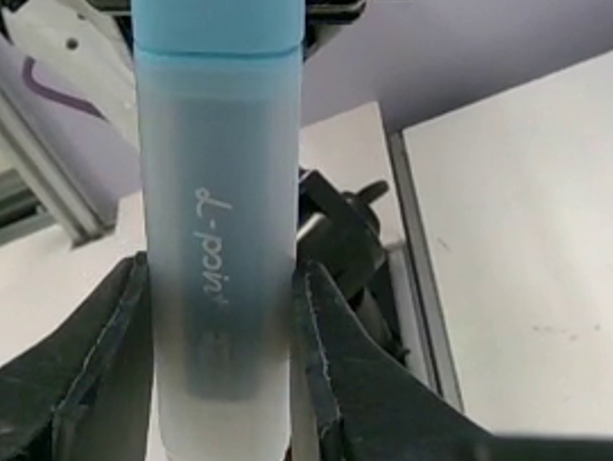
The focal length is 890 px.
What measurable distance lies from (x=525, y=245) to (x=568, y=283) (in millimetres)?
50

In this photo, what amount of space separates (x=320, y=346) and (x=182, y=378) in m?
0.048

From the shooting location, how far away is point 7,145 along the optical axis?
78.1cm

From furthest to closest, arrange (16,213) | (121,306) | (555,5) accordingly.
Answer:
1. (16,213)
2. (555,5)
3. (121,306)

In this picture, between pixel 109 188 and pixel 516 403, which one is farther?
pixel 109 188

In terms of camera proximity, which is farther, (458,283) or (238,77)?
(458,283)

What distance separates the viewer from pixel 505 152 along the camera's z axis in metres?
0.694

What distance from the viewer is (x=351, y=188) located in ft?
2.392

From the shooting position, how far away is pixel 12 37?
524 millimetres

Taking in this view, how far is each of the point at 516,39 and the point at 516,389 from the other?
1.166 ft

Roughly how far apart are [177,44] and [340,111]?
70.2 centimetres

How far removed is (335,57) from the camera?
778 millimetres

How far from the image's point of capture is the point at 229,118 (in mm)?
121

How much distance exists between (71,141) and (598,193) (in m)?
0.467

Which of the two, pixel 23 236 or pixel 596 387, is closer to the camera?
pixel 596 387

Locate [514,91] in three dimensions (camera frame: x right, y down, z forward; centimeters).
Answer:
(17.3, -11.7, 74.7)

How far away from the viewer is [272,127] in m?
0.123

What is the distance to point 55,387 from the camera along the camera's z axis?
0.089 m

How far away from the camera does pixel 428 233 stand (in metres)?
0.664

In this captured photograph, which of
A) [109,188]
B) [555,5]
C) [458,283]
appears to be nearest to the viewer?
[458,283]

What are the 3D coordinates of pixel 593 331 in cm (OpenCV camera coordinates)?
(17.0, 5.9, 54.2)

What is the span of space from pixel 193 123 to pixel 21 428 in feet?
0.181

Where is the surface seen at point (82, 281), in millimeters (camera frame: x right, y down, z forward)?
(-202, 45, 795)
